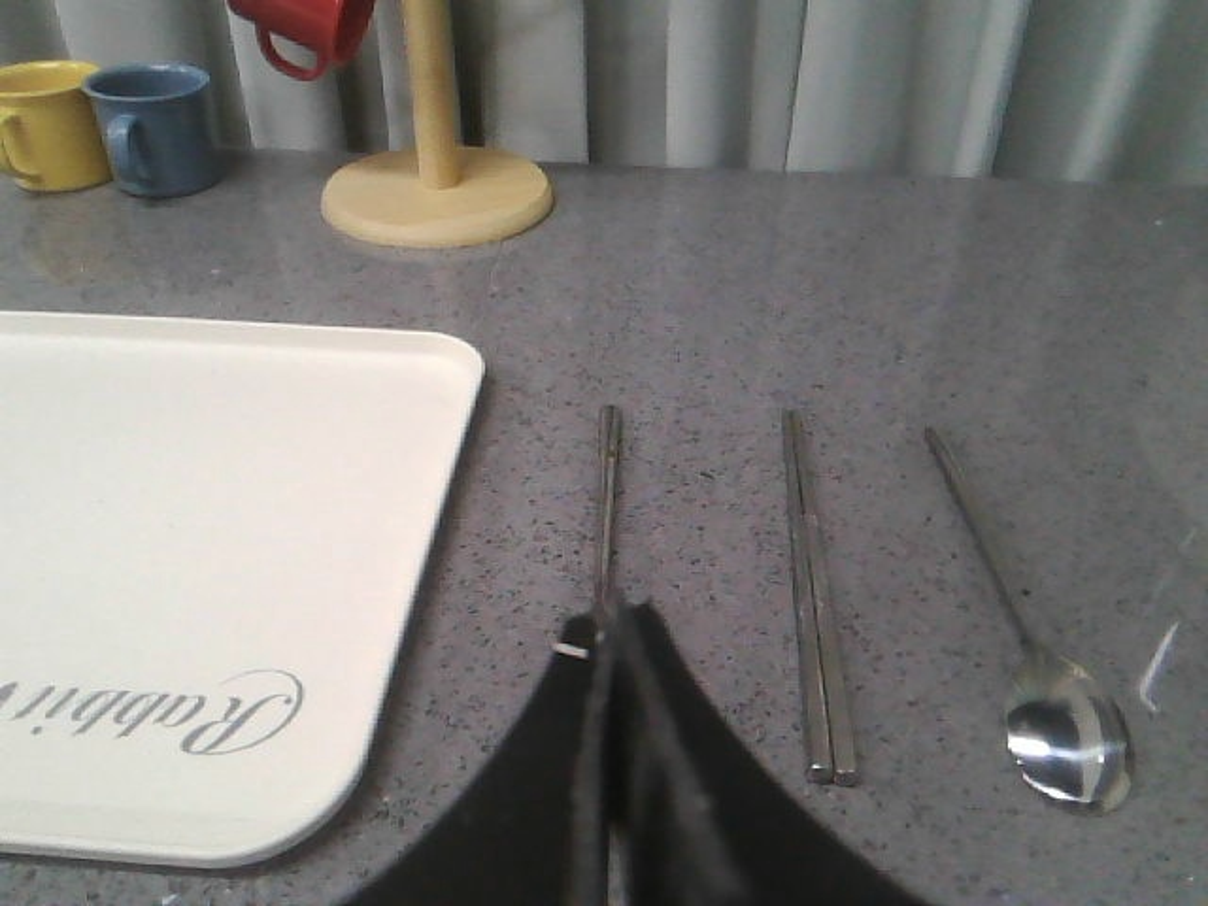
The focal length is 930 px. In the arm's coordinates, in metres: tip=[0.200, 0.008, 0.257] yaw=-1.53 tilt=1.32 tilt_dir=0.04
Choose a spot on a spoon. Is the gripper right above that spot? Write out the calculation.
Spoon: pixel (1067, 735)
Spot straight below the gripper: below the image
Offset right in the image ~ 0.136 m
Offset up in the image ~ 0.106 m
Image right, in the arm's axes = (cos(yaw), sin(yaw)) = (cos(-1.53), sin(-1.53)) = (0.041, -0.999)
Image up, in the arm's axes = (-sin(yaw), cos(yaw)) = (0.999, 0.041)
Move = offset right * image right + offset up * image up = 0.136 * (0.041, -0.999) + 0.106 * (0.999, 0.041) = (0.111, -0.132) m
Goal = tip + move = (0.200, 0.008) + (0.111, -0.132) = (0.311, -0.124) m
Distance to move = sqrt(0.111**2 + (-0.132)**2) = 0.172 m
Lined up (within 0.02 m)? 0.172 >= 0.02, so no
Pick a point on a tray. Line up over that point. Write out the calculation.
Tray: pixel (223, 489)
Spot straight below the gripper: below the image
Offset right in the image ~ -0.158 m
Offset up in the image ~ 0.217 m
Image right, in the arm's axes = (cos(yaw), sin(yaw)) = (cos(-1.53), sin(-1.53)) = (0.041, -0.999)
Image up, in the arm's axes = (-sin(yaw), cos(yaw)) = (0.999, 0.041)
Move = offset right * image right + offset up * image up = -0.158 * (0.041, -0.999) + 0.217 * (0.999, 0.041) = (0.210, 0.167) m
Goal = tip + move = (0.200, 0.008) + (0.210, 0.167) = (0.410, 0.175) m
Distance to move = sqrt(0.210**2 + 0.167**2) = 0.268 m
Lined up before the move (within 0.02 m)? 0.268 >= 0.02, so no
